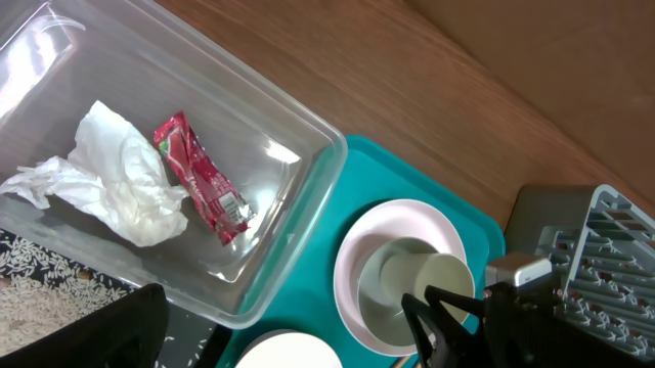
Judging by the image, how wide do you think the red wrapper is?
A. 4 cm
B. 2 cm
A.
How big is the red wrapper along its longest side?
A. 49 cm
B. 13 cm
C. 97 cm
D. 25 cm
B.
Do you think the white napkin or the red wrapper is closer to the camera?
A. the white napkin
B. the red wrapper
A.
